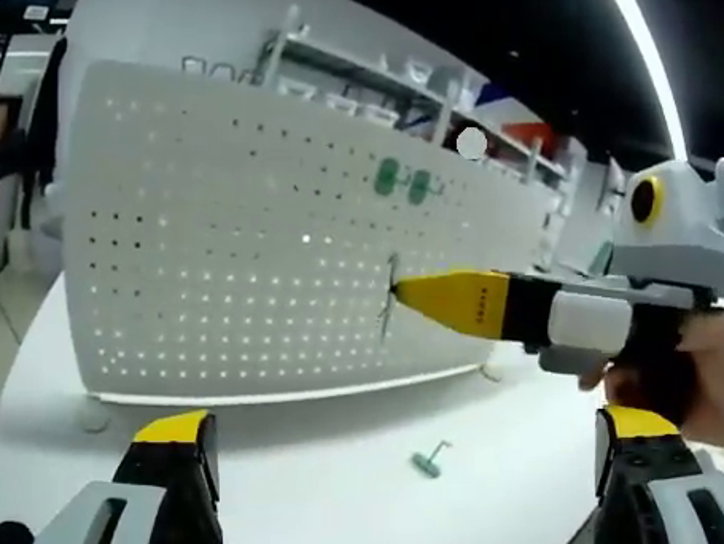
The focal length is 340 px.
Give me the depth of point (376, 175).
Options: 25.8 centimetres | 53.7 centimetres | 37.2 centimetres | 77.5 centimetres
37.2 centimetres
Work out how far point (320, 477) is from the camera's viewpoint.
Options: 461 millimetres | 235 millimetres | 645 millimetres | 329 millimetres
329 millimetres
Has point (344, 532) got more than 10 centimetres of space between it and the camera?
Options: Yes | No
Yes
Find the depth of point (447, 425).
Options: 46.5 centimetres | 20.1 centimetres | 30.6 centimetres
46.5 centimetres
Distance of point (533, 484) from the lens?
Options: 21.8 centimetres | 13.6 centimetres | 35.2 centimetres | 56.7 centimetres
35.2 centimetres
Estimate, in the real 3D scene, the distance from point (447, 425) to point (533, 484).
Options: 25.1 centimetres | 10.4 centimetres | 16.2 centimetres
16.2 centimetres
